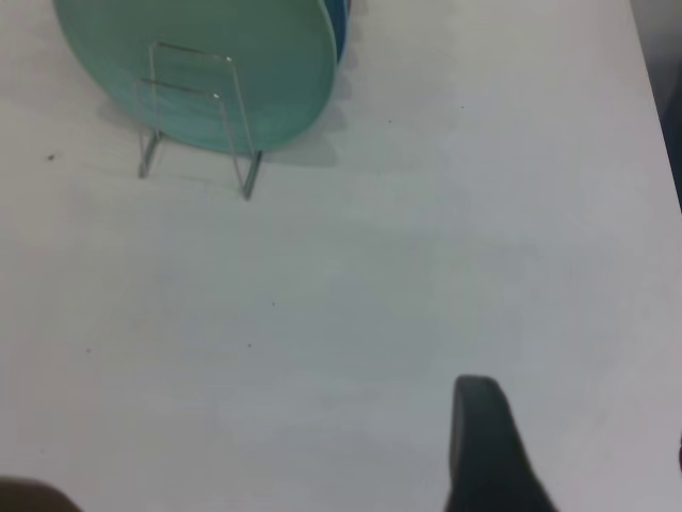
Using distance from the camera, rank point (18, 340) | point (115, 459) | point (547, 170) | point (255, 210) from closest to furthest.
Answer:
1. point (115, 459)
2. point (18, 340)
3. point (255, 210)
4. point (547, 170)

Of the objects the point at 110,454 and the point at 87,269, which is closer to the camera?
the point at 110,454

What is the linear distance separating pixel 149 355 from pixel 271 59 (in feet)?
0.741

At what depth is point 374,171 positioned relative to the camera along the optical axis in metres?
0.538

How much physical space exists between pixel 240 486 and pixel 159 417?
0.228ft

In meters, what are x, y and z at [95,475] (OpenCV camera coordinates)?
(-0.147, 0.131, 0.400)

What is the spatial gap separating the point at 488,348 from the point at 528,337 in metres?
0.032

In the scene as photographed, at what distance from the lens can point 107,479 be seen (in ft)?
1.310

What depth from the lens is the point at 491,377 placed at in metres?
0.453

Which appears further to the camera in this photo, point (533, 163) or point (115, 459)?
point (533, 163)

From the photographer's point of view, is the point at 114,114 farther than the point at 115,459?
Yes

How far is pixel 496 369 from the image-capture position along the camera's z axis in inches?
17.94

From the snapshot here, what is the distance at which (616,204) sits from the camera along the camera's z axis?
1.772 ft

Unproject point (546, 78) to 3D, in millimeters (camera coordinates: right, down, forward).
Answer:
(196, -171, 610)

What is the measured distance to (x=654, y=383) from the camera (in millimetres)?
460

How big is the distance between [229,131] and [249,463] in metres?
0.259

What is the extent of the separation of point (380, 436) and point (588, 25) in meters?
0.474

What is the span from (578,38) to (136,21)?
16.55 inches

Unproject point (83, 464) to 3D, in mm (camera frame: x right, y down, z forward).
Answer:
(-155, 125, 403)

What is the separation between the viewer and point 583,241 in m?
0.518

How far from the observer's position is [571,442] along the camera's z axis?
434mm

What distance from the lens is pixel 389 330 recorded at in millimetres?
465

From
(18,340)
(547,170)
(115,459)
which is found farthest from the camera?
(547,170)
